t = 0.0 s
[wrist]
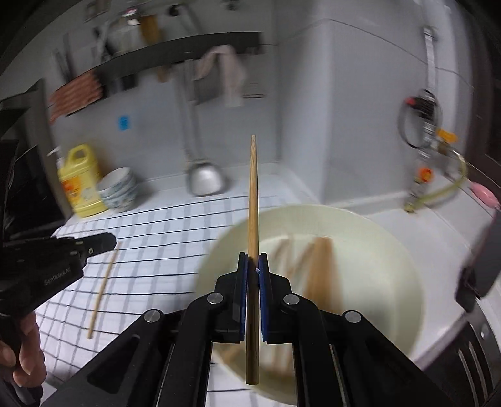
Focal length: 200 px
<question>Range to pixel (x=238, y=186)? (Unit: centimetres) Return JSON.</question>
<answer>{"answer_cm": 55.6}</answer>
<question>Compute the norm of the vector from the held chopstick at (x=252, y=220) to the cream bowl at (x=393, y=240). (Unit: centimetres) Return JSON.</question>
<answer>{"answer_cm": 23.0}</answer>
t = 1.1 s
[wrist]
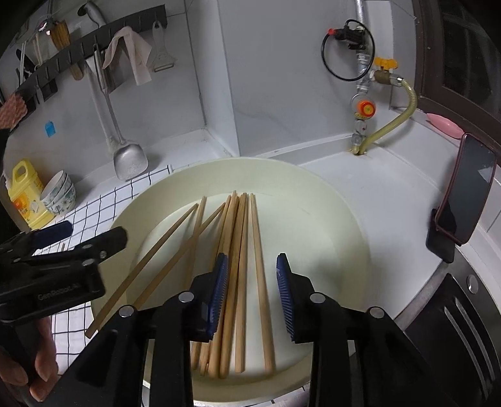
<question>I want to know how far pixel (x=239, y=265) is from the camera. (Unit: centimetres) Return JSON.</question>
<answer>{"answer_cm": 20.9}</answer>
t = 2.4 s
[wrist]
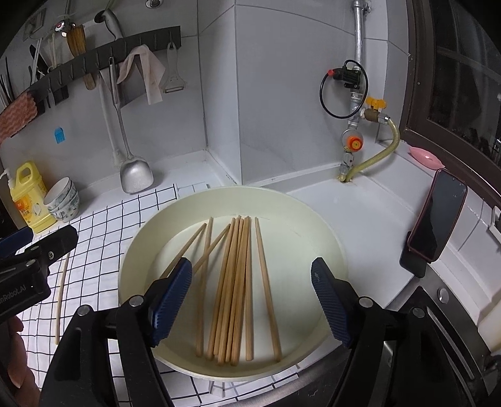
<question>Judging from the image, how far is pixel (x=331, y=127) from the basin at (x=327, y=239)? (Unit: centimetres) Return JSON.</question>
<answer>{"answer_cm": 29.8}</answer>
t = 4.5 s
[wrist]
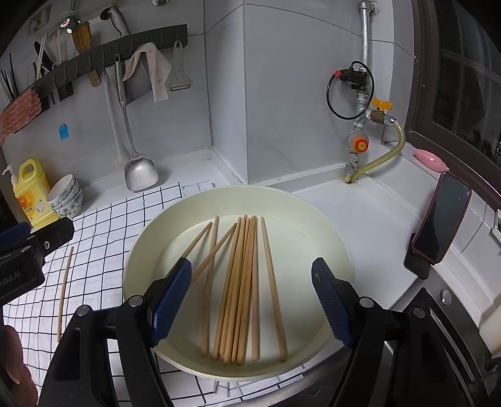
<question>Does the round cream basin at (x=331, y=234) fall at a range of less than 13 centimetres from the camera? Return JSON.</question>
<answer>{"answer": false}</answer>
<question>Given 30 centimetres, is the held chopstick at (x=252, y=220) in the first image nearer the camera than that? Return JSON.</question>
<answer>{"answer": true}</answer>
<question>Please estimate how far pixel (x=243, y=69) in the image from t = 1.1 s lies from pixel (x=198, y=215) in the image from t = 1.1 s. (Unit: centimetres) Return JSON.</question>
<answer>{"answer_cm": 23.4}</answer>
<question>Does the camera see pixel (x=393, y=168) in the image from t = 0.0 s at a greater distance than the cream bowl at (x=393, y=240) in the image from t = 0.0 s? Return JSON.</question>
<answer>{"answer": true}</answer>
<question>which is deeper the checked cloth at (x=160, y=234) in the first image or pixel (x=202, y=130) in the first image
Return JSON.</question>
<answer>{"answer": "pixel (x=202, y=130) in the first image"}</answer>
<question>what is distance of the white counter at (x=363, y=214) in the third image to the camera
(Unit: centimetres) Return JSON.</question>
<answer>{"answer_cm": 39.2}</answer>
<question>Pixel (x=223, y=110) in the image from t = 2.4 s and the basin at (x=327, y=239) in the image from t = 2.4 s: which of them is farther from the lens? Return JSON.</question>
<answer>{"answer": "pixel (x=223, y=110) in the image from t = 2.4 s"}</answer>
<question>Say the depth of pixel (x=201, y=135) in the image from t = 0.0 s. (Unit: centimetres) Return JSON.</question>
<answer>{"answer_cm": 52.0}</answer>
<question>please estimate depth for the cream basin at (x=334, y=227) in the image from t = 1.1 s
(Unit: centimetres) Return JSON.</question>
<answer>{"answer_cm": 21.2}</answer>
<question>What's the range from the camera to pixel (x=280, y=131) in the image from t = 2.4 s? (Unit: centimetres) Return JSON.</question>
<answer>{"answer_cm": 37.4}</answer>
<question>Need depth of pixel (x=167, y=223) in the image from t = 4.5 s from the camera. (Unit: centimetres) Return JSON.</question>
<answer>{"answer_cm": 29.7}</answer>
